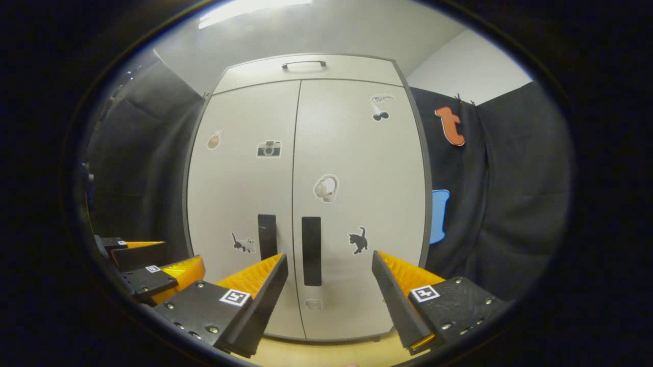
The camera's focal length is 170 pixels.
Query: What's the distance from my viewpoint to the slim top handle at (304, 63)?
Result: The slim top handle at (304, 63) lies at roughly 32.8 centimetres from the camera.
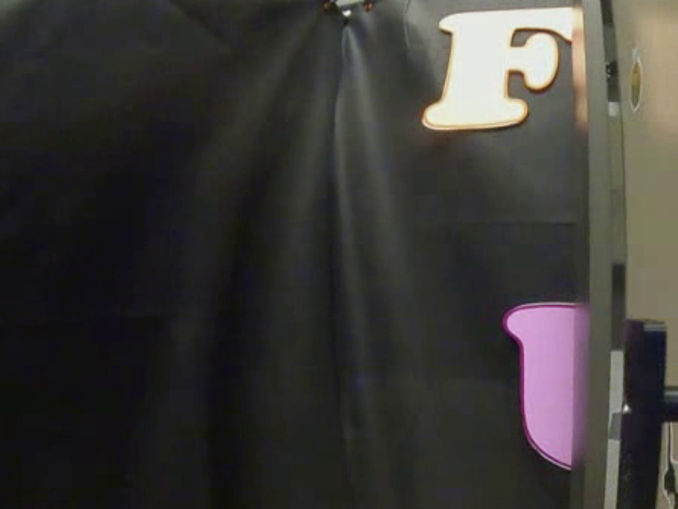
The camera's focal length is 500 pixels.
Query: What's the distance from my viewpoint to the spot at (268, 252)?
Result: The spot at (268, 252) lies at roughly 70.8 centimetres from the camera.
